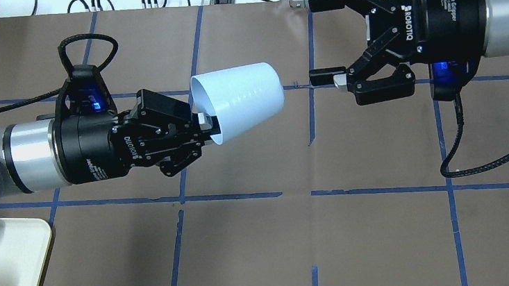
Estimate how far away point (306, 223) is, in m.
0.86
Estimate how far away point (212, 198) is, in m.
0.89
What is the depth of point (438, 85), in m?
0.54
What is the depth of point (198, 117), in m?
0.54
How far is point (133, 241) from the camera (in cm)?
86.5
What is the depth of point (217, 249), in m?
0.85
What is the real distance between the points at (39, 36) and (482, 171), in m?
0.99
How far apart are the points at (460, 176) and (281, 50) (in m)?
0.46
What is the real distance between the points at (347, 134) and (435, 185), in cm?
19.3
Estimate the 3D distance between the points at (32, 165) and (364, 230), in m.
0.53
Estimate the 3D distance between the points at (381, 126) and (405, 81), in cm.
47.7
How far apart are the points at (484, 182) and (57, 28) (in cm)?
97.2
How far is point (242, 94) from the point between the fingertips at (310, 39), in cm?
9.2
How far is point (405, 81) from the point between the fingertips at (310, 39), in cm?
11.7
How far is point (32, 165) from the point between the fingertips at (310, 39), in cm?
31.5
